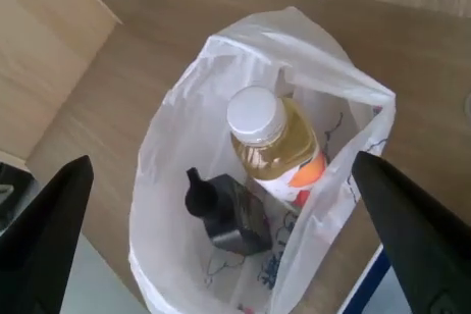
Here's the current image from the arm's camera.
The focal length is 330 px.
- Is the white bag or the bottle near (273, 136) the nearer one?
- the bottle
- How far should the jaws open to grab the bottle near (273, 136)?
- 6 centimetres
- Report the depth value at the pale yellow liquid.
- 26 centimetres
